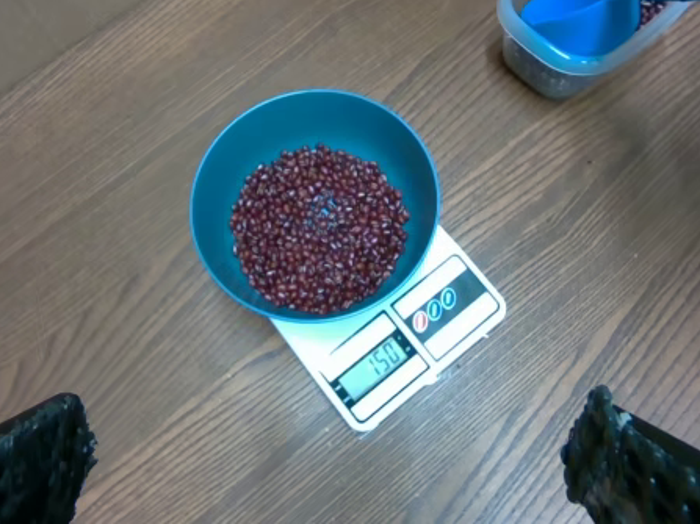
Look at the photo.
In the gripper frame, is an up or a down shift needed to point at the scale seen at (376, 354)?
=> down
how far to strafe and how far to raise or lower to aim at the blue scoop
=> 8 inches to the right; 2 inches up
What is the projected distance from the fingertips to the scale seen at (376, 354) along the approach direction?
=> around 9 inches
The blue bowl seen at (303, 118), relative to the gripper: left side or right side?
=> left
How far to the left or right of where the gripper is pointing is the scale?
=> 1 inch to the right
